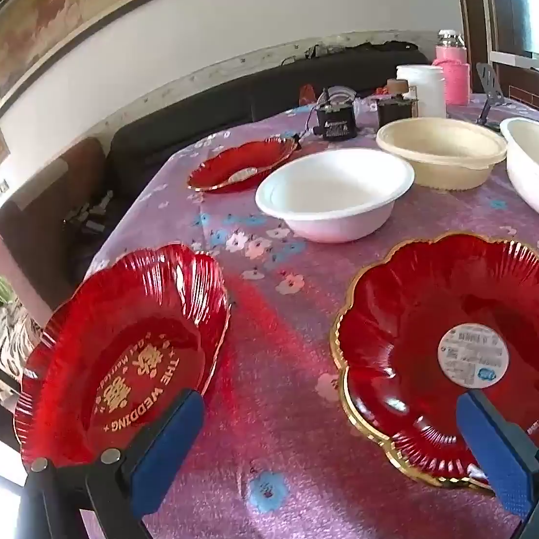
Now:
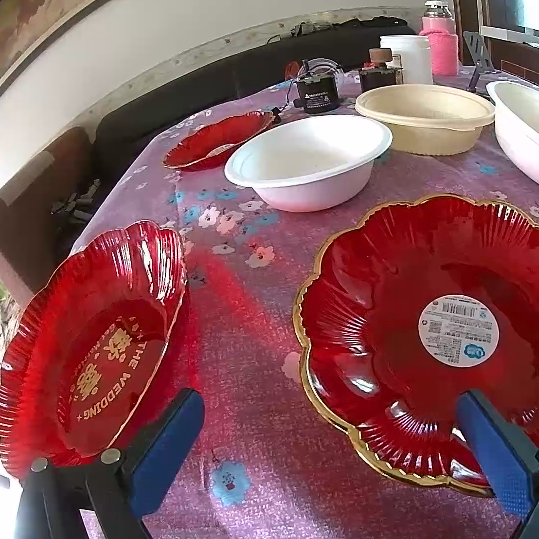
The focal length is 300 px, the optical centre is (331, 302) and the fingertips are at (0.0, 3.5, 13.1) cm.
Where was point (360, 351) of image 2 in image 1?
[389, 374]
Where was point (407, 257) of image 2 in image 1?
[428, 290]
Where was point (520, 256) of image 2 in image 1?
[527, 290]
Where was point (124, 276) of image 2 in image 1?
[153, 294]
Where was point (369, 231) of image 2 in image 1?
[395, 266]
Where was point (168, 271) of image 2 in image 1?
[202, 294]
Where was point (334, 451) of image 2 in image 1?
[366, 460]
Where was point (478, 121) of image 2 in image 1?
[491, 158]
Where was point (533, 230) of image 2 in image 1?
out of view
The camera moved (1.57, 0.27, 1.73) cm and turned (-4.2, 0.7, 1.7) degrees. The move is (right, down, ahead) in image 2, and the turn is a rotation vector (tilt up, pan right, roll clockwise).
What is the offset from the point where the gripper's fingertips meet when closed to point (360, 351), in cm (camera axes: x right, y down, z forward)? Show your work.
Match in image 1: (389, 374)
Lens distortion: too large to triangulate
Depth by eye ~ 13.9 cm
Right of the camera = (x - centre x) * depth / focal length = (360 - 331) * 13.9 / 300 = 1.3 cm
Down from the camera = (y - centre y) * depth / focal length = (351 - 302) * 13.9 / 300 = 2.3 cm
Offset = (right, down, depth) - fingertips = (1.3, 2.3, 13.9) - (0.0, 3.5, 13.1) = (1.3, -1.2, 0.8) cm
Would the fingertips close on that exact spot? maybe
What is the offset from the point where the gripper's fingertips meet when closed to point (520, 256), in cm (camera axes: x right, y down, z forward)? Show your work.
Match in image 1: (527, 290)
Lens distortion: too large to triangulate
Depth by eye ~ 15.0 cm
Right of the camera ~ 11.2 cm
Down from the camera ~ -2.8 cm
Offset = (right, down, depth) - fingertips = (11.2, -2.8, 15.0) - (0.0, 3.5, 13.1) = (11.2, -6.3, 1.9) cm
Would the fingertips close on that exact spot? no
